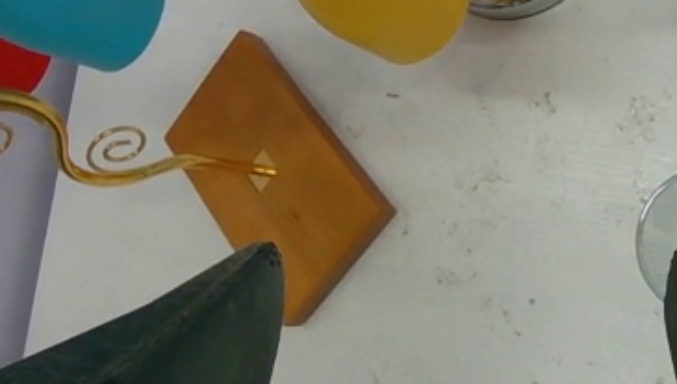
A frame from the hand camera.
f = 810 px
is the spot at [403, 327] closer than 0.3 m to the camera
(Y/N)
N

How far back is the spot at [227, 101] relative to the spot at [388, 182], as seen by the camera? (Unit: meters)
Roughly 0.090 m

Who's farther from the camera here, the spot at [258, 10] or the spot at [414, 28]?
The spot at [258, 10]

